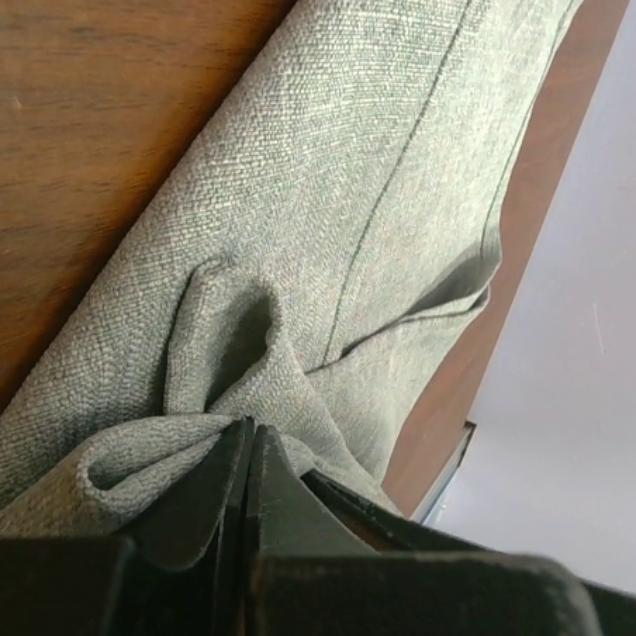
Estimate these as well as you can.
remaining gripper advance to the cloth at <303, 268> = 3.1 cm.
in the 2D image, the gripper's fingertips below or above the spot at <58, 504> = Above.
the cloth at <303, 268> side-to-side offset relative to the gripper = 1.4 cm right.
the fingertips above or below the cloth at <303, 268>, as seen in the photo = Below.
